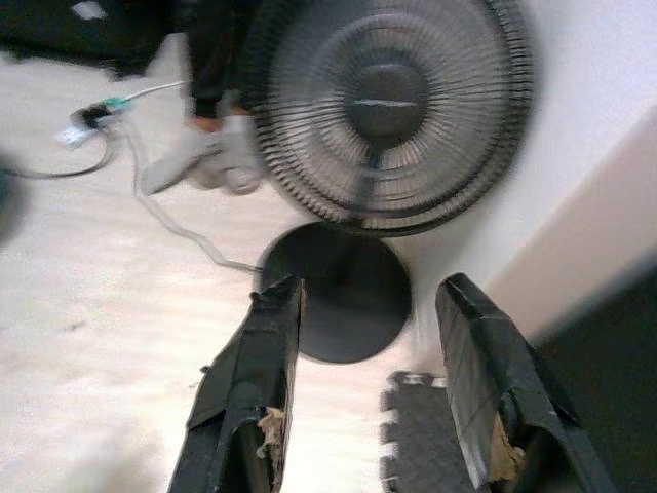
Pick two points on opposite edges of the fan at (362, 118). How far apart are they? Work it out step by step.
True size ~ 31.2 cm
Edge pixels: (256, 118), (526, 118)
Size in the image = 526 - 256 = 270 px
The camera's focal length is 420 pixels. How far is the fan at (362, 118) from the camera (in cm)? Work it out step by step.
Depth = focal length * true size / size in the image = 420 * 31.2 / 270 = 48.5 cm
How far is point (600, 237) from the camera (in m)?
0.408
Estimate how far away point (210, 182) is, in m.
1.004
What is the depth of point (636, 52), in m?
0.340
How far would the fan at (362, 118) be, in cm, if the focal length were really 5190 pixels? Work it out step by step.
Depth = focal length * true size / size in the image = 5190 * 31.2 / 270 = 599.7 cm
